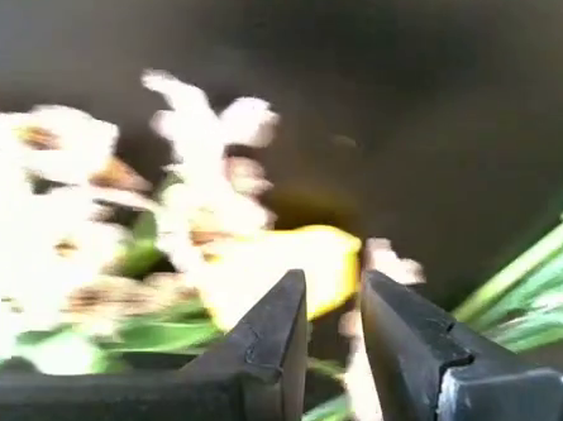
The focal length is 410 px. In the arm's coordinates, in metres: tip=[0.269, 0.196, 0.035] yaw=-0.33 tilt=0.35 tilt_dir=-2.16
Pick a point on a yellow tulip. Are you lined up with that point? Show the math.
Yellow tulip: pixel (315, 248)
Where the gripper would land: (344, 196)
Offset right in the picture ~ -0.008 m
Offset up in the picture ~ -0.009 m
Picture right, in the arm's axes = (cos(yaw), sin(yaw)) = (cos(-0.33), sin(-0.33)) = (0.946, -0.324)
Picture up, in the arm's axes = (-sin(yaw), cos(yaw)) = (0.324, 0.946)
Move = offset right * picture right + offset up * picture up = -0.008 * (0.946, -0.324) + (-0.009) * (0.324, 0.946) = (-0.010, -0.006) m
Target = tip + move = (0.269, 0.196) + (-0.010, -0.006) = (0.259, 0.190) m
Distance to move = sqrt((-0.010)**2 + (-0.006)**2) = 0.012 m
Lined up (within 0.02 m)? 0.012 < 0.02, so yes
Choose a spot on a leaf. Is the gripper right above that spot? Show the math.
Leaf: pixel (161, 336)
Where the gripper would land: (344, 196)
Offset right in the picture ~ -0.061 m
Offset up in the picture ~ -0.039 m
Picture right, in the arm's axes = (cos(yaw), sin(yaw)) = (cos(-0.33), sin(-0.33)) = (0.946, -0.324)
Picture up, in the arm's axes = (-sin(yaw), cos(yaw)) = (0.324, 0.946)
Move = offset right * picture right + offset up * picture up = -0.061 * (0.946, -0.324) + (-0.039) * (0.324, 0.946) = (-0.070, -0.017) m
Target = tip + move = (0.269, 0.196) + (-0.070, -0.017) = (0.199, 0.179) m
Distance to move = sqrt((-0.070)**2 + (-0.017)**2) = 0.072 m
Lined up (within 0.02 m)? 0.072 >= 0.02, so no
